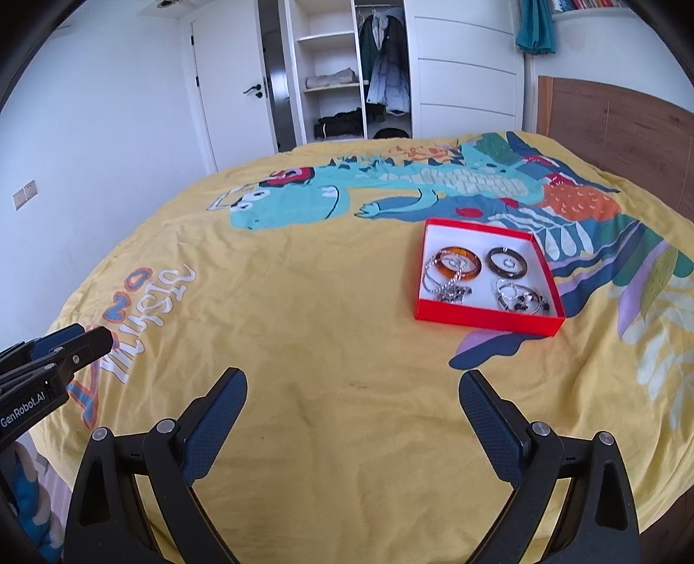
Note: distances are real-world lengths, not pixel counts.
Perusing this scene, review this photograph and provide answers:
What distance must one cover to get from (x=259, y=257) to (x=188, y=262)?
17.4 cm

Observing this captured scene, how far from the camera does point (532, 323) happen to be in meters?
0.277

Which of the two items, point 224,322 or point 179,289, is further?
point 179,289

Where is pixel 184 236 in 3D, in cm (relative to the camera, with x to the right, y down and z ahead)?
(-43.2, -15.3, 57.9)

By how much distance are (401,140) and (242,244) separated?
96.9 cm

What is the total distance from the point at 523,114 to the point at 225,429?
1974 mm

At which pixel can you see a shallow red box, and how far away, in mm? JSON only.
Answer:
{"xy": [486, 320], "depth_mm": 297}

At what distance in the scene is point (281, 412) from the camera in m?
0.253

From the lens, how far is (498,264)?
39.4 cm

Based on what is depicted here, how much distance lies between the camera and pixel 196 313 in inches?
15.02

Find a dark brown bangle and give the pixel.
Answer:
[506,263]

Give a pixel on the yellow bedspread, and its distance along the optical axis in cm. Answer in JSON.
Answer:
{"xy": [325, 347], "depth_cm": 31.6}

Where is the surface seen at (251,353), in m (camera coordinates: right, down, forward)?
(-0.127, 0.072, 0.314)

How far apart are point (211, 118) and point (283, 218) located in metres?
2.055

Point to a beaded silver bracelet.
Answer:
(523, 300)

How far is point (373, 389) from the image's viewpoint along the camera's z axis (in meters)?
0.265

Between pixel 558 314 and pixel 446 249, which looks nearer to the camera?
pixel 558 314

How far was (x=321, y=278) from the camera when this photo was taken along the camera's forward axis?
1.358 feet

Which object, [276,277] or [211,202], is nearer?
[276,277]

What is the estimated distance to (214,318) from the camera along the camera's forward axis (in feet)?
1.211

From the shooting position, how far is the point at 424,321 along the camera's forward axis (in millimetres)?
327

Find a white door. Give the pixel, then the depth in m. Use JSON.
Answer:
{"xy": [234, 91], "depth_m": 1.439}

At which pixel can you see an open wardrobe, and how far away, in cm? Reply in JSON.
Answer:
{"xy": [347, 78], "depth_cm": 123.8}
